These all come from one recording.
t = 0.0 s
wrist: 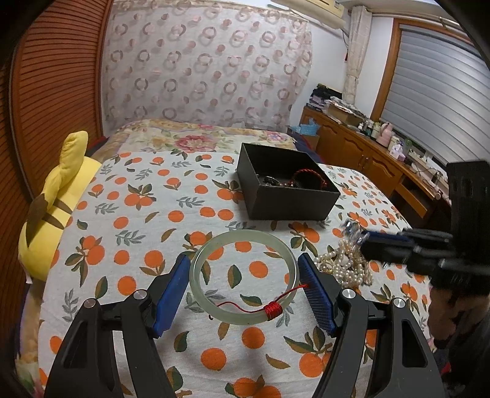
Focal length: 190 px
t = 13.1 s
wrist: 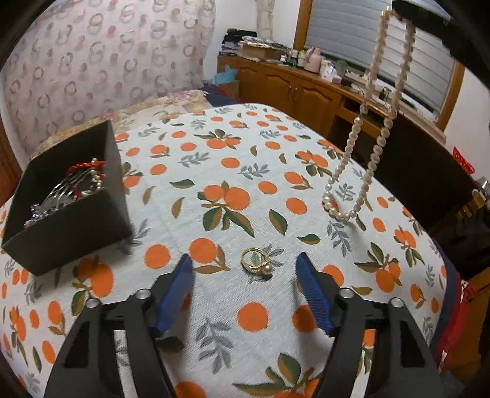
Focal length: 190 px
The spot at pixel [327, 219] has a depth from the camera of 6.8 in.
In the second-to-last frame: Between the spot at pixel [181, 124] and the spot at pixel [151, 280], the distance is 53.6 in.
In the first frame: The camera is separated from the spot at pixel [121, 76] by 50.2 in.
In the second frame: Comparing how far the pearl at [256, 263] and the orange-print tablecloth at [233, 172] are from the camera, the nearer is the pearl.
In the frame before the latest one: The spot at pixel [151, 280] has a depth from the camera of 6.3 in.
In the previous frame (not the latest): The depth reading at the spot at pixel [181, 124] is 49.6 in.
